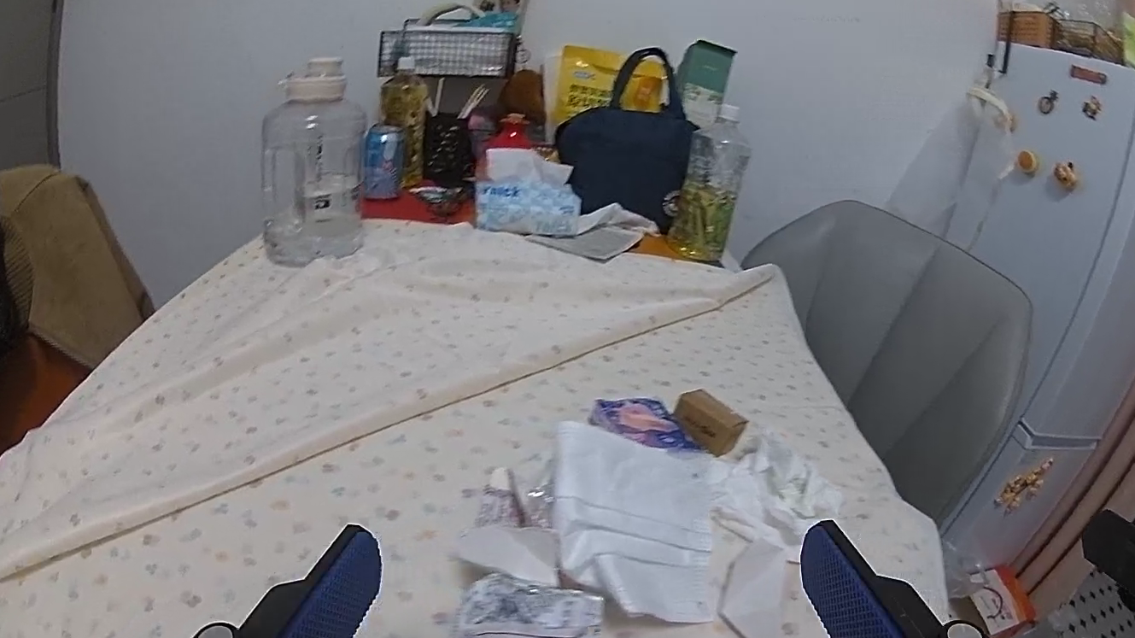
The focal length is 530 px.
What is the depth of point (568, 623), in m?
0.161
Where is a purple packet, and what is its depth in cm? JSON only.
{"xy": [639, 422], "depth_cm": 34.9}
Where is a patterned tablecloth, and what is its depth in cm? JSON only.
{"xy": [262, 434], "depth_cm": 29.7}
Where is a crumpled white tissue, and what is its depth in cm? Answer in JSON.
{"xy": [775, 494], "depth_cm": 31.8}
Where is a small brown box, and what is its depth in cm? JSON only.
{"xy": [710, 418], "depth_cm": 35.8}
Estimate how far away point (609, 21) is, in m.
0.897
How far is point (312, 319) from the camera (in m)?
0.392
